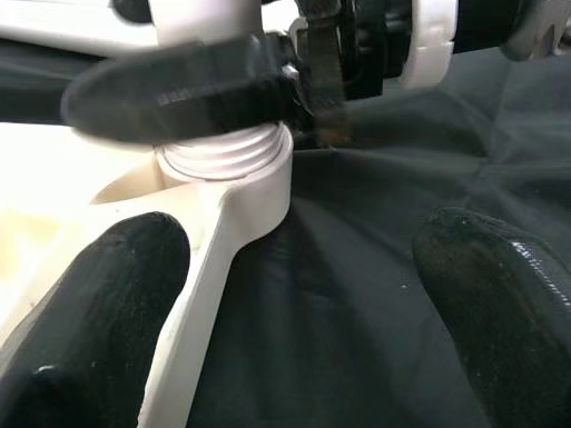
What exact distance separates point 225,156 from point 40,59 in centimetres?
21.6

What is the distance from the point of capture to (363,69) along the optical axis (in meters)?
0.133

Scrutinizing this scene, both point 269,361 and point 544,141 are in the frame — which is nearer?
point 269,361

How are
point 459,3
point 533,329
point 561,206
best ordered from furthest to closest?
point 561,206 > point 459,3 > point 533,329

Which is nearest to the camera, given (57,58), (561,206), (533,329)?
(533,329)

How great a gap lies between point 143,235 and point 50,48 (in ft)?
0.937

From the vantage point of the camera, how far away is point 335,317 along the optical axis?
16.2cm

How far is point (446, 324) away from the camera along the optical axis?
9.1cm

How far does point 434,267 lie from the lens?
0.092 m

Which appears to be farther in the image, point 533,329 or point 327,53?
point 327,53

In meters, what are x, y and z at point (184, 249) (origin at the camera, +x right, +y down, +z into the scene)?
(-0.023, 0.008, 0.100)

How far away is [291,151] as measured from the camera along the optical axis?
17.5 cm

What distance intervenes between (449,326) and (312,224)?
11.3 centimetres

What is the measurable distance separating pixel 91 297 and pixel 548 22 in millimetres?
128

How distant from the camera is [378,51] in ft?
0.418

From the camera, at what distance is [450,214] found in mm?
91

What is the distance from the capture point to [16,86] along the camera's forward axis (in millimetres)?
265

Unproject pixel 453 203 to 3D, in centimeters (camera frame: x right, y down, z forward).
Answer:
(7.4, -0.5, 20.3)

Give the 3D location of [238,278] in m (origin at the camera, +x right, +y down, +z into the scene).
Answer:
(-0.018, 0.025, 0.178)

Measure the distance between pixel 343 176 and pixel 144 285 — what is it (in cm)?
15.8

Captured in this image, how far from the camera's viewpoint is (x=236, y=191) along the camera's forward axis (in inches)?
6.40

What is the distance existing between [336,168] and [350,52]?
3.91 inches

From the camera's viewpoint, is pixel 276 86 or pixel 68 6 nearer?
pixel 276 86
